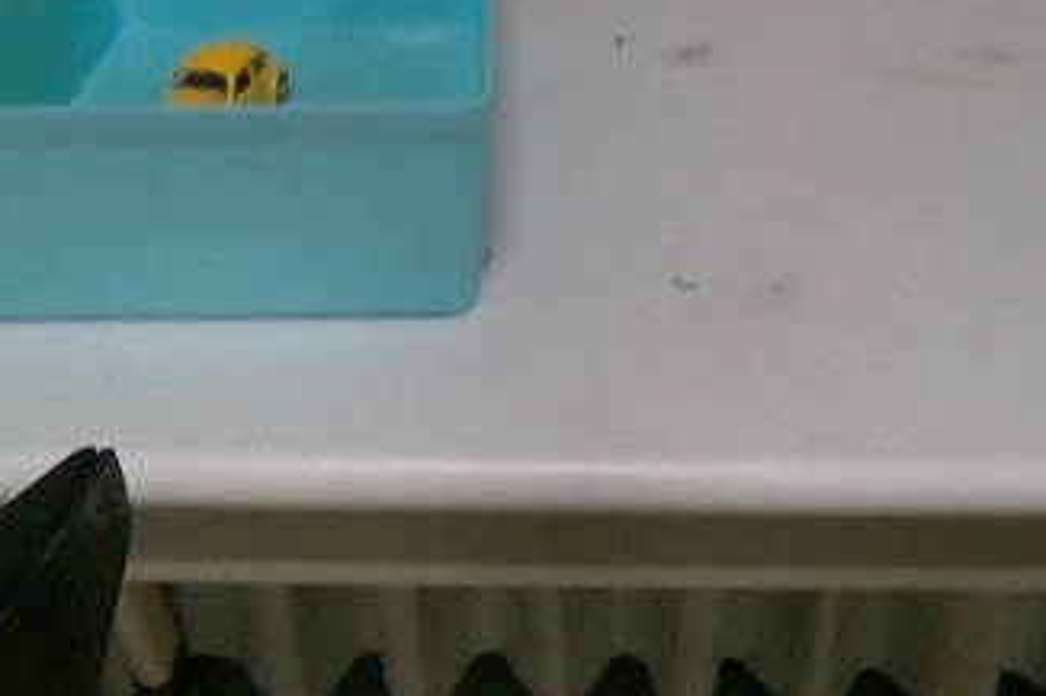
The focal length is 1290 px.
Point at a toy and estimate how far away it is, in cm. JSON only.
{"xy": [226, 72], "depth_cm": 63.0}
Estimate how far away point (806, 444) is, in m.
0.47
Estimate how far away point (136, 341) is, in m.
0.52
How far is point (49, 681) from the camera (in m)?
0.09
